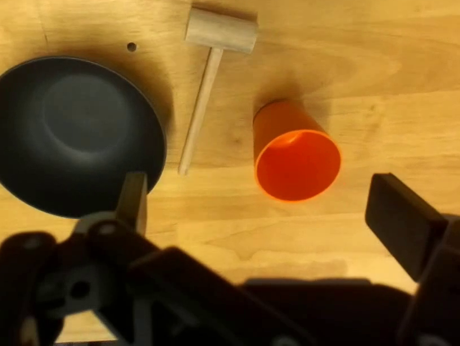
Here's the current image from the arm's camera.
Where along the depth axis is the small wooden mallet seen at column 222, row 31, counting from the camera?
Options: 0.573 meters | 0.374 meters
0.374 meters
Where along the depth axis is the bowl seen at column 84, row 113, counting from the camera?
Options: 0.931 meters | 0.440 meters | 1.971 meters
0.440 meters
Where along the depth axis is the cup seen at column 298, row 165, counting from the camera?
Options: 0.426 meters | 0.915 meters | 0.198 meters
0.426 meters
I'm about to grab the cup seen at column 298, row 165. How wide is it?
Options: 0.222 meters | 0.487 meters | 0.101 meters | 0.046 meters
0.101 meters
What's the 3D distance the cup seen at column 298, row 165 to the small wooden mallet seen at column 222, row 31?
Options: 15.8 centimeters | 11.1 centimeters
15.8 centimeters
